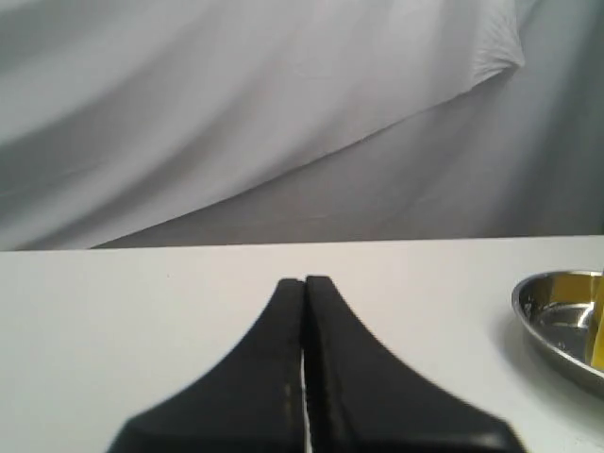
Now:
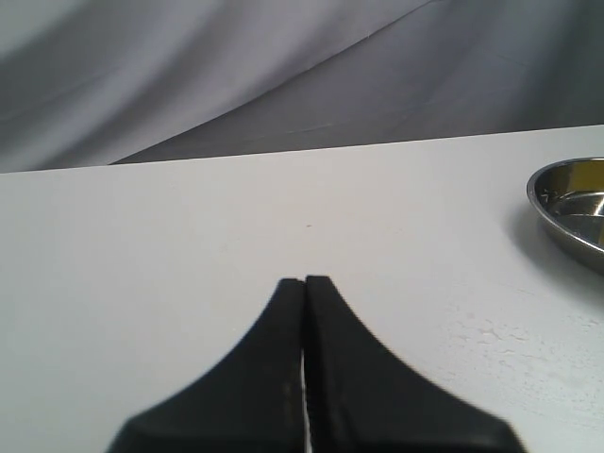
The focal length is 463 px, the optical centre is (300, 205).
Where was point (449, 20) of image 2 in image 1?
[437, 130]
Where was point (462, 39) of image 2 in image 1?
[449, 147]
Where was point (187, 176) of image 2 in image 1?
[184, 263]
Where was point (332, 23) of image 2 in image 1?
[330, 125]
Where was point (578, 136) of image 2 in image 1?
[559, 247]
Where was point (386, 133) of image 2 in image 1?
[376, 228]
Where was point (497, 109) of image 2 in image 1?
[483, 213]
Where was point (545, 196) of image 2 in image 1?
[529, 306]
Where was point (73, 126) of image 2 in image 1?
[73, 205]
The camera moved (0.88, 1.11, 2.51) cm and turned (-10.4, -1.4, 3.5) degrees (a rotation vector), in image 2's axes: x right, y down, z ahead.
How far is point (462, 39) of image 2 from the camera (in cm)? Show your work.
Match in image 1: (449, 147)
Lens distortion: small
Without the rotation = (449, 147) rotated by (10.4, 1.4, -3.5) degrees = (462, 48)
Parallax in y = 48 - 39 = 9 px, too small to triangulate
Depth by eye: about 124.1 cm
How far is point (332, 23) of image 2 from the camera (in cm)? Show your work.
Match in image 1: (330, 125)
Lens distortion: small
Without the rotation = (330, 125) rotated by (10.4, 1.4, -3.5) degrees = (335, 32)
Parallax in y = 32 - 23 = 9 px, too small to triangulate
Depth by eye: about 115.5 cm
